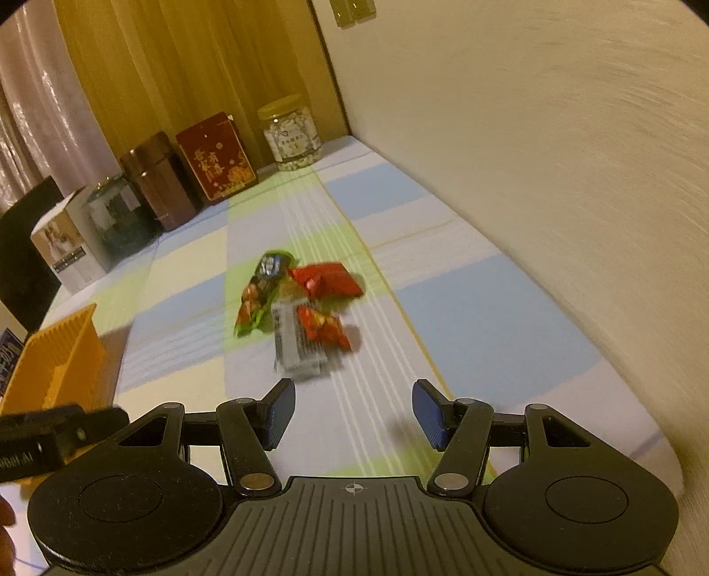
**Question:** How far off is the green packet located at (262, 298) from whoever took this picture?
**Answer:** 13.0 in

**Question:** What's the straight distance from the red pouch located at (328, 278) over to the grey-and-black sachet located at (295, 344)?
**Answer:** 2.7 in

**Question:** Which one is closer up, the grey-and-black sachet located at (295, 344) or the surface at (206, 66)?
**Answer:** the grey-and-black sachet located at (295, 344)

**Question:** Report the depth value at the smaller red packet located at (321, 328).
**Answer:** 10.2 in

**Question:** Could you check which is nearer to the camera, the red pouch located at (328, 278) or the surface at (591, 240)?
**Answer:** the surface at (591, 240)

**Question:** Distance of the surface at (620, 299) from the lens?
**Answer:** 6.7 in

